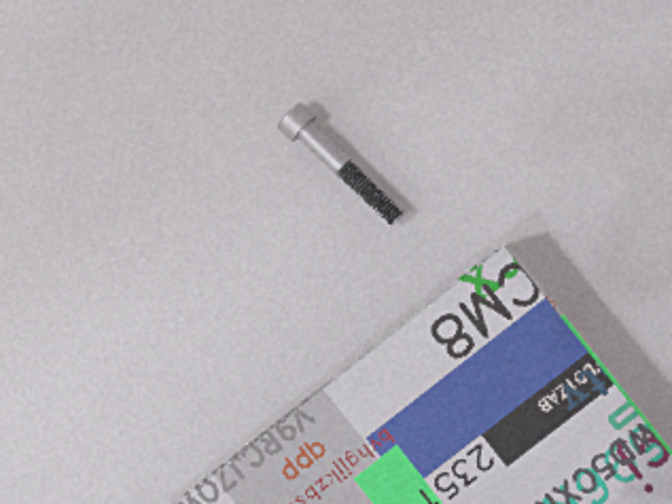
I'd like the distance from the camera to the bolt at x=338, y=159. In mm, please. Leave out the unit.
267
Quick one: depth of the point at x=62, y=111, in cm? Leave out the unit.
28
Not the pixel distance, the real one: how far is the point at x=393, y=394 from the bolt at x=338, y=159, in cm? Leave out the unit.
6
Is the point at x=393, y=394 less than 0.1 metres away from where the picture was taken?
no
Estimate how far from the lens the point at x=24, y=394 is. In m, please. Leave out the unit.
0.28
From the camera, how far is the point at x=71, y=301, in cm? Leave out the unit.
28
